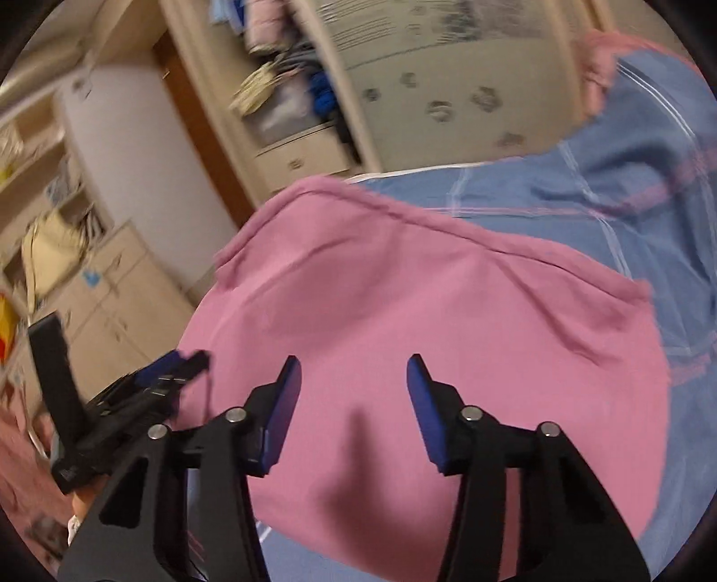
**Question:** From the camera, how far is the surface at (460, 133)?
**Answer:** Approximately 0.730 m

**Question:** What's the length of the vector from the surface at (144, 346) to the surface at (333, 128)?
**Answer:** Approximately 1.334 m

**Question:** Report the depth value at the surface at (358, 141).
**Answer:** Approximately 0.852 m

**Question:** What depth does the camera see the surface at (144, 346) at?
**Answer:** Approximately 1.078 m

**Question:** Identify the one closer to the camera: the surface at (333, 128) or the surface at (509, 185).
**Answer:** The surface at (509, 185)

**Question:** Estimate how far the surface at (509, 185) lies from the surface at (358, 141) in the physical scene.
**Answer:** Approximately 0.558 m

**Question:** what depth is the surface at (328, 75) at
**Answer:** Approximately 0.709 m

